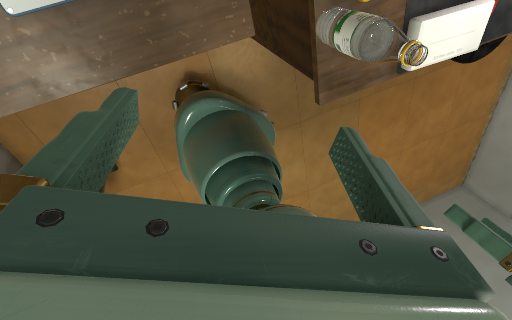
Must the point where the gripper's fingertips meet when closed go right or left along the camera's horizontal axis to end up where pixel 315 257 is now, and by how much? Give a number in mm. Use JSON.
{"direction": "right", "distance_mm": 21}

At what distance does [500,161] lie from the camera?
89.34 inches

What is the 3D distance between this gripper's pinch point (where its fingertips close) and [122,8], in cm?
30.6

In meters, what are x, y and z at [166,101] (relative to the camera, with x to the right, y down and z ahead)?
(-0.413, -0.270, 1.238)

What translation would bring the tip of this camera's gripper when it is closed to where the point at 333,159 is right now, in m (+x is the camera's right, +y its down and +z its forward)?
(0.053, 0.020, 0.007)

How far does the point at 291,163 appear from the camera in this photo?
1.741m

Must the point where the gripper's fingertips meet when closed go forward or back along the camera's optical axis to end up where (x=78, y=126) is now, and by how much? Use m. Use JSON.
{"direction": "back", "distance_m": 0.051}

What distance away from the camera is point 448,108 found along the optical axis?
196.3 cm

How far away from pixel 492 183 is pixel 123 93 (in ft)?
10.400

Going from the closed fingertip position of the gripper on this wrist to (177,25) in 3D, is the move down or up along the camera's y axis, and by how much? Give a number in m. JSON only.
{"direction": "up", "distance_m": 0.168}

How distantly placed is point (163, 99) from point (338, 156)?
1207 mm

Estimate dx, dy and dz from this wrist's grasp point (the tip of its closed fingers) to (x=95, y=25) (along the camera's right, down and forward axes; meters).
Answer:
(-0.198, -0.152, 0.193)

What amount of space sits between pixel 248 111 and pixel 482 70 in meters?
1.800

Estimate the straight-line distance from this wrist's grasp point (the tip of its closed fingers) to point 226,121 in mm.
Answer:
868

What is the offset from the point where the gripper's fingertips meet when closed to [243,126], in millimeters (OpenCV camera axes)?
(-39, -104, 839)

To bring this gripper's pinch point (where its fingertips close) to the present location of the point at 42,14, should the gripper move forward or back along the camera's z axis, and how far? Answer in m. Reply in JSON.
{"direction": "forward", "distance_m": 0.170}

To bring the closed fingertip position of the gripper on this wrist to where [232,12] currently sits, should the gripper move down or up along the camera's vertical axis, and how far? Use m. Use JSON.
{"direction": "up", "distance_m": 0.194}

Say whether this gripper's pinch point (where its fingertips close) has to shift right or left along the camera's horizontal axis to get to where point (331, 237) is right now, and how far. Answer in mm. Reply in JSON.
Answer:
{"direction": "right", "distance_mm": 26}

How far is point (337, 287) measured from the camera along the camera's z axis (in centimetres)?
5.7

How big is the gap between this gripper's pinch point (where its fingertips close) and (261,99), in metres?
1.283
